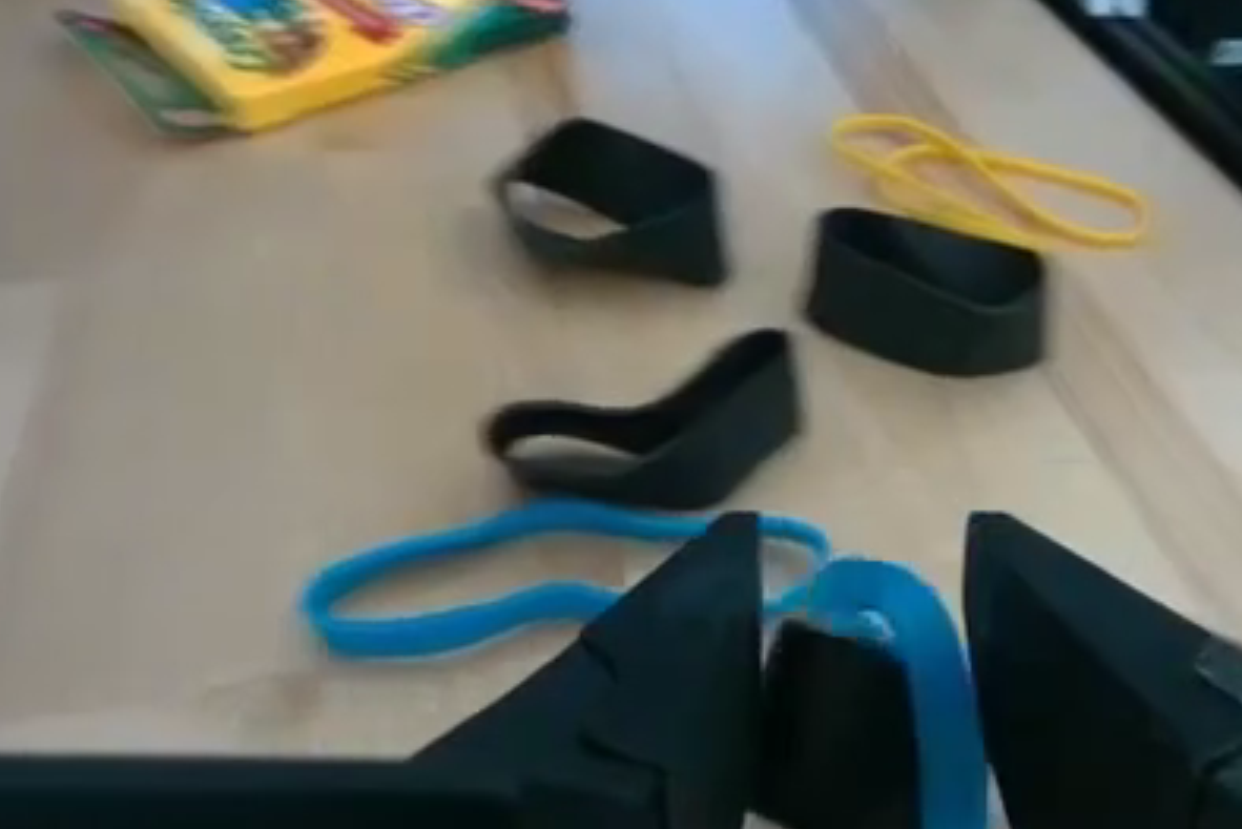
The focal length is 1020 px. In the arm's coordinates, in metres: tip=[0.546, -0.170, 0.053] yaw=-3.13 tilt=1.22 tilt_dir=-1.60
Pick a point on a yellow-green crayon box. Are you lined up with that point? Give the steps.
Yellow-green crayon box: pixel (247, 42)
Where the gripper would land if lowered vertically: (800, 797)
Offset right in the image ~ -0.139 m
Offset up in the image ~ 0.179 m
Image right, in the arm's axes = (cos(yaw), sin(yaw)) = (cos(-3.13), sin(-3.13)) = (-1.000, -0.012)
Image up, in the arm's axes = (-sin(yaw), cos(yaw)) = (0.012, -1.000)
Move = offset right * image right + offset up * image up = -0.139 * (-1.000, -0.012) + 0.179 * (0.012, -1.000) = (0.141, -0.177) m
Target = tip + move = (0.546, -0.170) + (0.141, -0.177) = (0.687, -0.347) m
Distance to move = sqrt(0.141**2 + (-0.177)**2) = 0.226 m
Lined up (within 0.02 m)? 0.226 >= 0.02, so no
